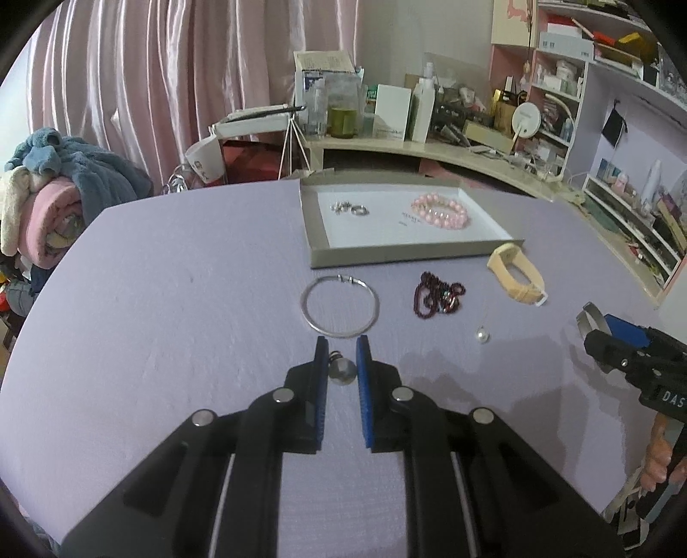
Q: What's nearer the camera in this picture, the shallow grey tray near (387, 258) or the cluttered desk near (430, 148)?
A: The shallow grey tray
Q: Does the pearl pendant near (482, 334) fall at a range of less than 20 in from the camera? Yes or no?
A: Yes
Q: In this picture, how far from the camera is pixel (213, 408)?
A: Roughly 6.4 in
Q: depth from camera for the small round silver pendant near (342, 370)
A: Roughly 4.6 in
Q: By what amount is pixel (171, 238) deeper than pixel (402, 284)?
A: Roughly 1.7 in
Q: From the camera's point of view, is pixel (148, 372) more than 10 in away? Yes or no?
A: No
